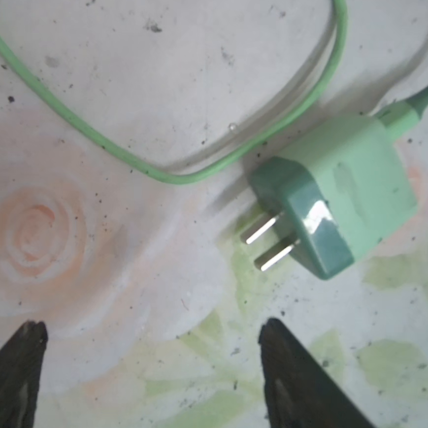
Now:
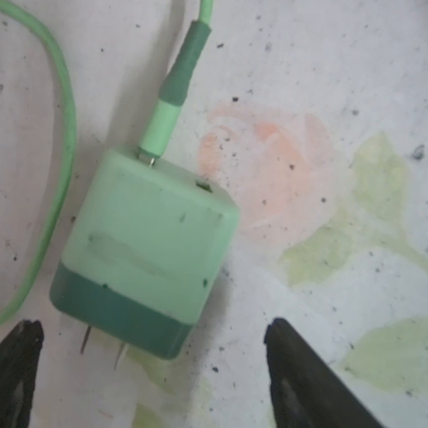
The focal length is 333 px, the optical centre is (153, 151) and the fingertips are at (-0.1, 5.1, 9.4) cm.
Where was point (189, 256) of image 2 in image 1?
[383, 218]
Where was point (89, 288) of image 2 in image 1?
[315, 198]
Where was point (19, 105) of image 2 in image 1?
[286, 37]
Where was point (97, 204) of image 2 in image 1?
[356, 145]
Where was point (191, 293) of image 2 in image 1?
[369, 242]
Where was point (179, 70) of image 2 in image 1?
[423, 97]
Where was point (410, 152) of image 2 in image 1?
out of view
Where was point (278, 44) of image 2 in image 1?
out of view
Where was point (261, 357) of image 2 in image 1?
[315, 321]
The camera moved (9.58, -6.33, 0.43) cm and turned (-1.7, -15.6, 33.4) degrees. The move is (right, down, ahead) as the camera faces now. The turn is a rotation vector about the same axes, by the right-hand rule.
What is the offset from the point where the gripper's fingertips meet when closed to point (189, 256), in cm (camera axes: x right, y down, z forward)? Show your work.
Match in image 1: (383, 218)
Lens distortion: small
With the camera's turn undone = (383, 218) rotated by (1.7, 15.6, -33.4) degrees = (544, 18)
Disparity in x = 544 - 189 = 355 px
Pixels from centre = 544 - 153 = 391 px
Depth = (focal length × move right - pixels from centre × move ahead) / disparity = (333 × 9.58 - 391 × 0.43) / 355 = (3190.14 - 168.13) / 355 = 3022.01 / 355 = 8.5 cm
Right of the camera ≈ 0.9 cm
Down from the camera ≈ 2.5 cm
From the fingertips = (right, down, depth) - fingertips = (0.9, 2.5, 8.5) - (-0.1, 5.1, 9.4) = (1.0, -2.6, -0.9) cm
Between the fingers? no
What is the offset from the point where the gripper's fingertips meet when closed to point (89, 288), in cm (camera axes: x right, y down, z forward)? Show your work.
Match in image 1: (315, 198)
Lens distortion: small
With the camera's turn undone = (315, 198) rotated by (1.7, 15.6, -33.4) degrees = (439, 51)
Disparity in x = 439 - 89 = 350 px
Pixels from centre = 439 - 153 = 286 px
Depth = (focal length × move right - pixels from centre × move ahead) / disparity = (333 × 9.58 - 286 × 0.43) / 350 = (3190.14 - 122.98) / 350 = 3067.16 / 350 = 8.8 cm
Right of the camera ≈ -1.7 cm
Down from the camera ≈ 3.4 cm
From the fingertips = (right, down, depth) - fingertips = (-1.7, 3.4, 8.8) - (-0.1, 5.1, 9.4) = (-1.6, -1.7, -0.6) cm
Between the fingers? no
